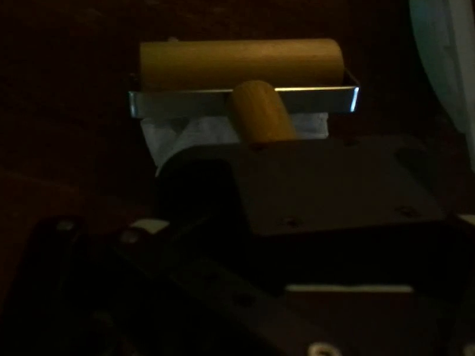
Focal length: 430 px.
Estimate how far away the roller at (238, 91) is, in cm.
21.4
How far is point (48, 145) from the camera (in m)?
0.27
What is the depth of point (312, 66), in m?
0.22
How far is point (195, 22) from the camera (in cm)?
26.9
